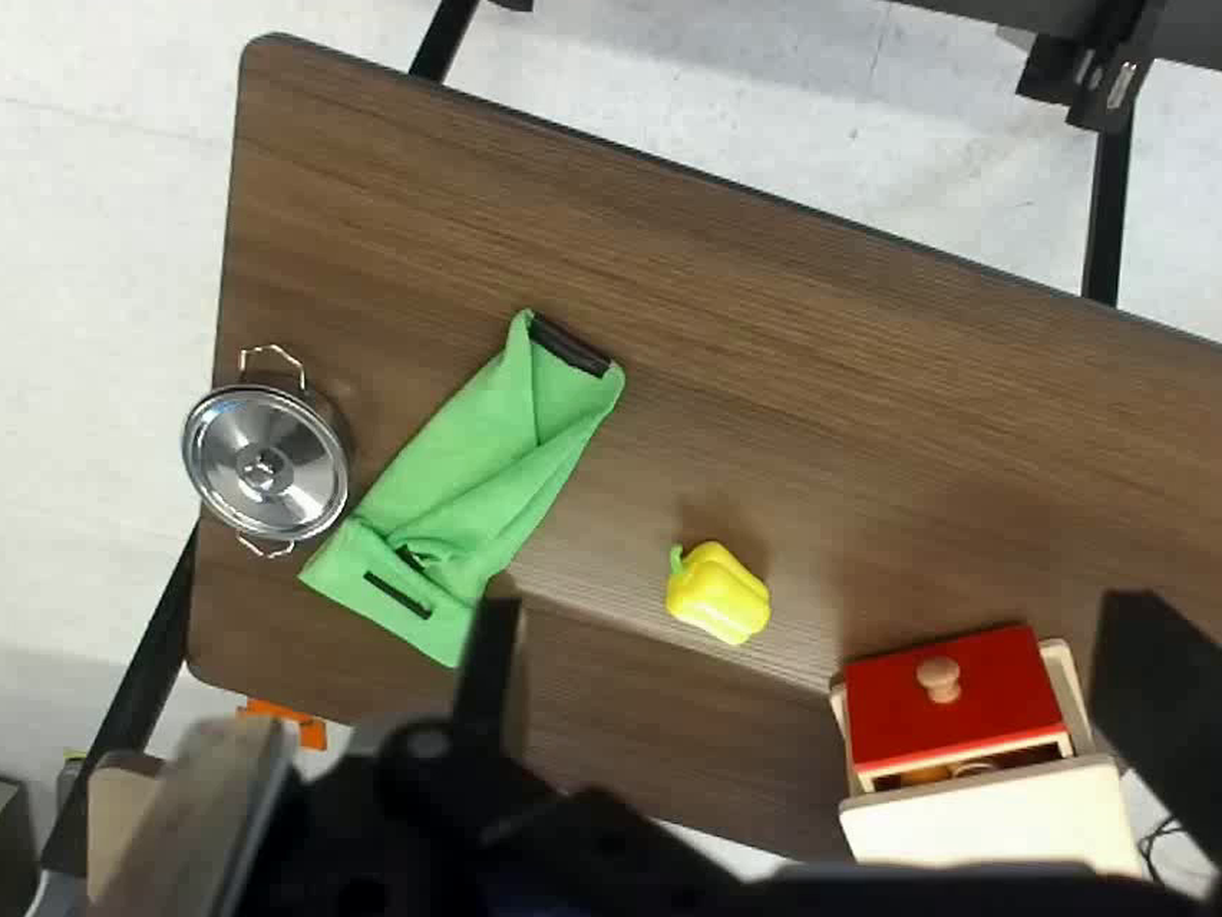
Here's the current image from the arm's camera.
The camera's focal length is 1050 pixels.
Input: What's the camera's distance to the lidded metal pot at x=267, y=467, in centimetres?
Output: About 61 cm from the camera.
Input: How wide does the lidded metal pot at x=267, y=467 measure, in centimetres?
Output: Roughly 10 cm.
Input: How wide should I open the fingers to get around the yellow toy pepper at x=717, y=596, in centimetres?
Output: Best guess: 7 cm.
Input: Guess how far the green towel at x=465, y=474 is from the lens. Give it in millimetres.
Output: About 625 mm.
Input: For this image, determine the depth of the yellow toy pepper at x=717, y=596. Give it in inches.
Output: The yellow toy pepper at x=717, y=596 sits about 25 in away.
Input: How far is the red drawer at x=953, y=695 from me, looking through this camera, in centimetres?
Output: About 62 cm.
